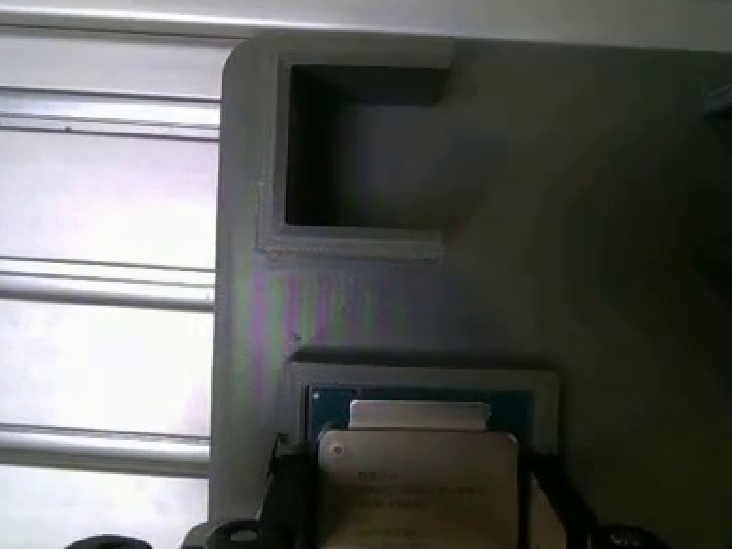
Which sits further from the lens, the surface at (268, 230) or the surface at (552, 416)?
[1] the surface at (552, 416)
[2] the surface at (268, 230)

1

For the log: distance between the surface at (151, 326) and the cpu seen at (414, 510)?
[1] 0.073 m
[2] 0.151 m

1

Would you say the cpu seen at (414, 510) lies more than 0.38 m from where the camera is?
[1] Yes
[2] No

2

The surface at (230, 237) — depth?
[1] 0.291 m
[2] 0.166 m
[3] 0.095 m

2

